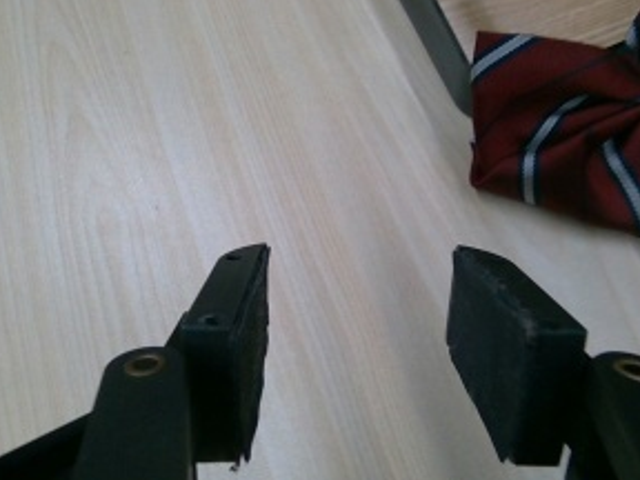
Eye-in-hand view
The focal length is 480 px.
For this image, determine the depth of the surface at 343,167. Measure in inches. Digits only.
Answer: 8.1
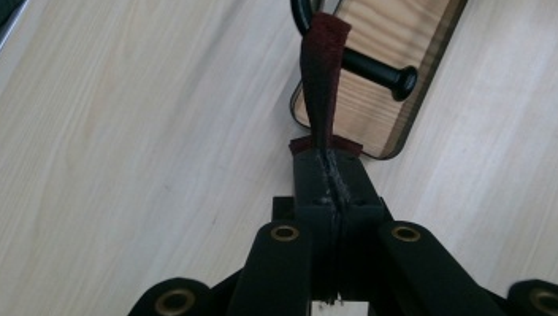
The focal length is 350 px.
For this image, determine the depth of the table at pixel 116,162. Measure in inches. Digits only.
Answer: 12.5
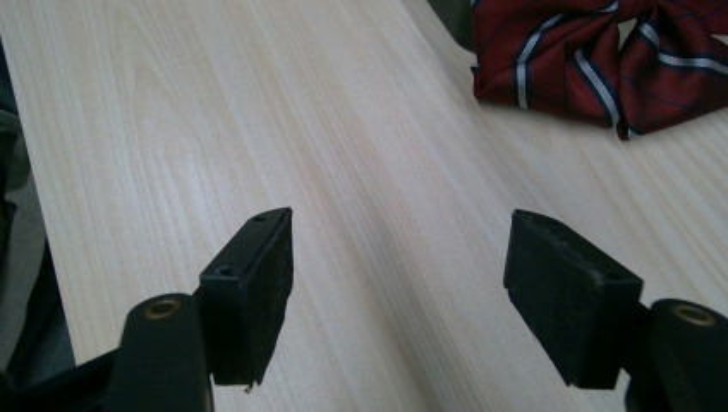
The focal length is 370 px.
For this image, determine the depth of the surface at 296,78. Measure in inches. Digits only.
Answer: 7.8
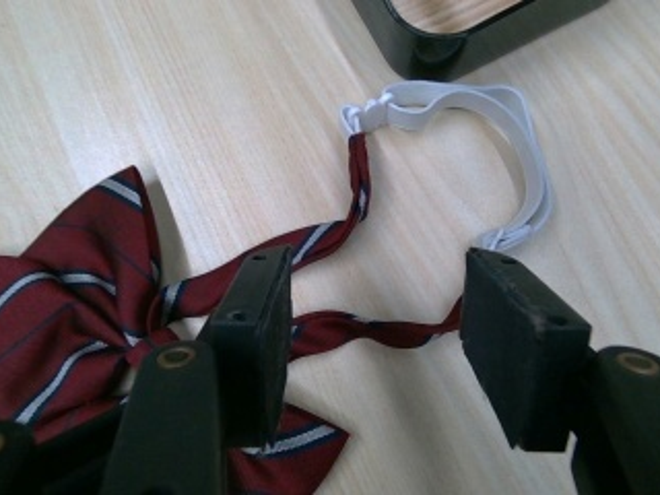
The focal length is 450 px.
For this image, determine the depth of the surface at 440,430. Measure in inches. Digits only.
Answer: 5.8
